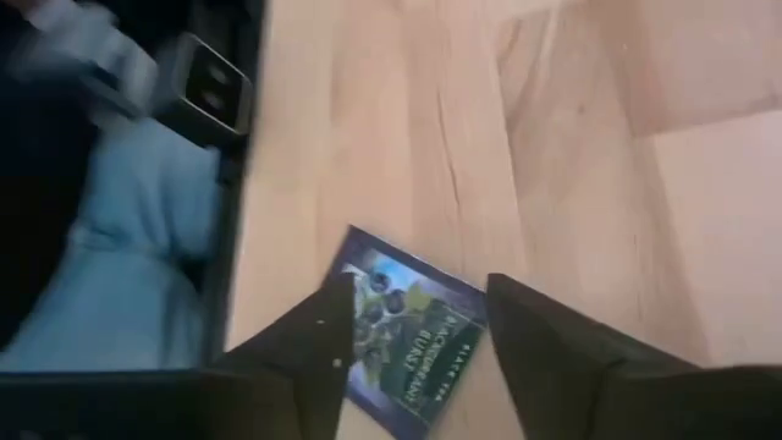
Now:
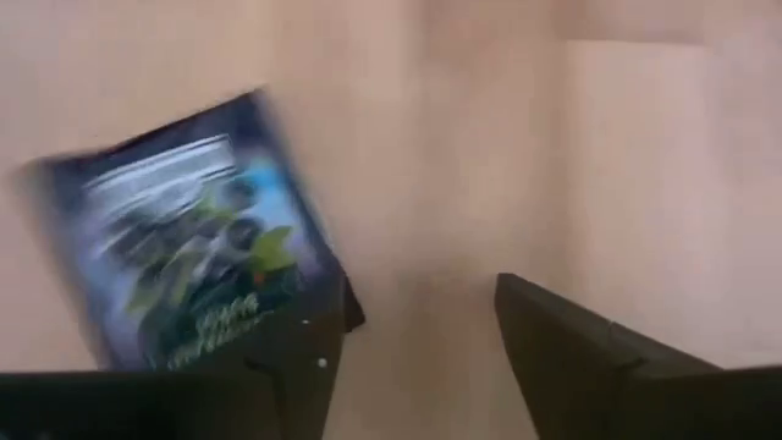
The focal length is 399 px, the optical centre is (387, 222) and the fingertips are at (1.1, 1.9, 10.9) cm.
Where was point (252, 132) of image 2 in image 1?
[366, 244]
